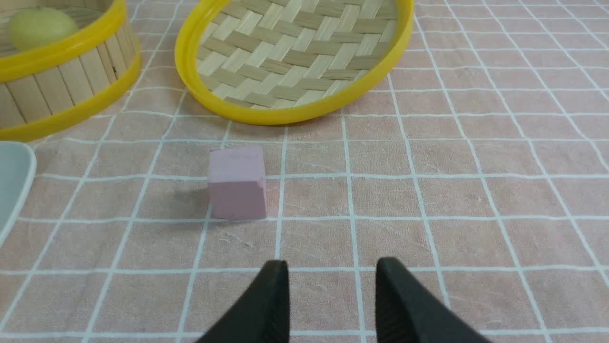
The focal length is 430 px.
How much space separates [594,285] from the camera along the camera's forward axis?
0.251m

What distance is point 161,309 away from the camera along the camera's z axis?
0.242 meters

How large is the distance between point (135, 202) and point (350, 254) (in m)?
0.154

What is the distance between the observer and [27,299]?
24.7 centimetres

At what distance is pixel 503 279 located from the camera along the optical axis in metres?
0.255

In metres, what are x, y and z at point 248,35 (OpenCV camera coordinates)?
(-0.059, -0.149, 0.457)

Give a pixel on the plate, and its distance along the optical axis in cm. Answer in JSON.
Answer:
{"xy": [14, 181], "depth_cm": 29.7}

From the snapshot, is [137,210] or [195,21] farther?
[195,21]

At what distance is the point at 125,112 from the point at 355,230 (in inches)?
9.28

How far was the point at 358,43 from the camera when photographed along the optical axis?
41.0 cm

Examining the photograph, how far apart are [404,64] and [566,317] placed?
0.286 m

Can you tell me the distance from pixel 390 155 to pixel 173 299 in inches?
7.51

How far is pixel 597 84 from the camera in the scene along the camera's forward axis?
0.417 metres

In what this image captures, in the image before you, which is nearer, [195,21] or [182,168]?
[182,168]

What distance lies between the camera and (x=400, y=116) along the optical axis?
37.7 cm

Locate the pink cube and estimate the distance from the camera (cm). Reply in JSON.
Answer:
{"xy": [236, 182], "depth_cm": 26.5}

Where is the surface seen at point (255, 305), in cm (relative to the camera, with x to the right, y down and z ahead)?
(-1.0, 2.7, 8.9)

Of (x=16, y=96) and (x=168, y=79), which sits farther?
(x=168, y=79)

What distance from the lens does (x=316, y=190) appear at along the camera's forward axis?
31.0cm
